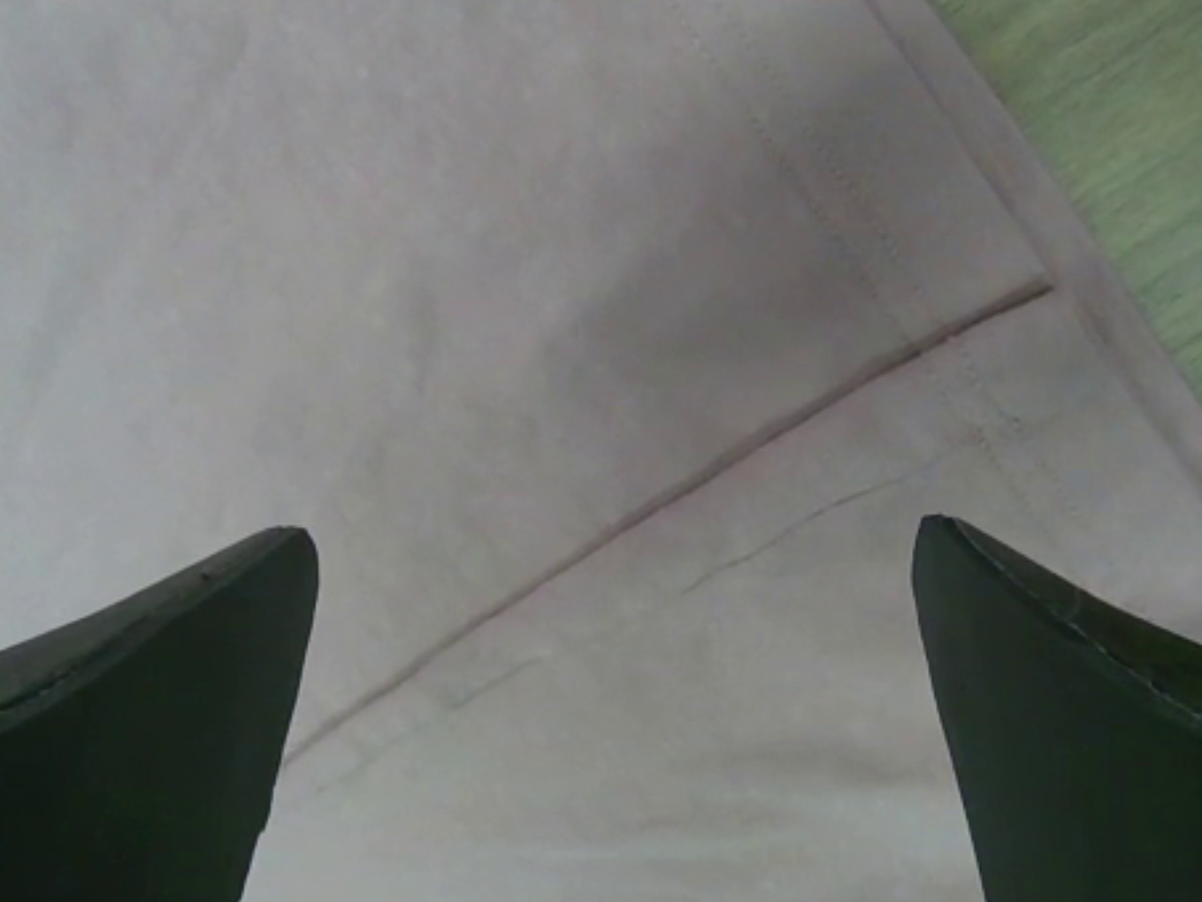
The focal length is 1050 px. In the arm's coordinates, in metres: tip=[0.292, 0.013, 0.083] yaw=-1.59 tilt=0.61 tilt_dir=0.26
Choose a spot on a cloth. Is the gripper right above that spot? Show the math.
Cloth: pixel (449, 168)
Spot straight below the gripper: (676, 428)
Offset right in the picture ≈ -0.042 m
Offset up in the picture ≈ 0.049 m
Picture right, in the arm's axes = (cos(yaw), sin(yaw)) = (cos(-1.59), sin(-1.59)) = (-0.019, -1.000)
Picture up, in the arm's axes = (-sin(yaw), cos(yaw)) = (1.000, -0.019)
Move = offset right × picture right + offset up × picture up = -0.042 × (-0.019, -1.000) + 0.049 × (1.000, -0.019) = (0.050, 0.041) m
New position = tip + move = (0.292, 0.013) + (0.050, 0.041) = (0.342, 0.054) m
Length of the move = √(0.050² + 0.041²) = 0.065 m
Lined up (within 0.02 m)? 0.065 ≥ 0.02, so no
